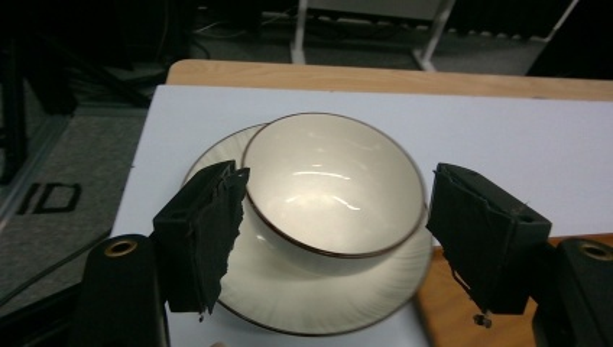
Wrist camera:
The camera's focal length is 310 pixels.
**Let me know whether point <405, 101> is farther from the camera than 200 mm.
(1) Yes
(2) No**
1

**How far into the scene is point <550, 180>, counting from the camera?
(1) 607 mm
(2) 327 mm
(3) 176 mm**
2

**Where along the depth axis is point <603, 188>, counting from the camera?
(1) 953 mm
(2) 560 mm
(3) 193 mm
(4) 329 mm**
4

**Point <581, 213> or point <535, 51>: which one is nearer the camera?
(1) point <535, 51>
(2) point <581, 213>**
2

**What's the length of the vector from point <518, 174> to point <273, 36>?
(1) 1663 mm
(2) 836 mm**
1

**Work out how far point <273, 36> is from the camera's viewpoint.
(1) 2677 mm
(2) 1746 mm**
2

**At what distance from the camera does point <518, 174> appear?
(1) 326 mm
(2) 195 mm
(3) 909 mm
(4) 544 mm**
1

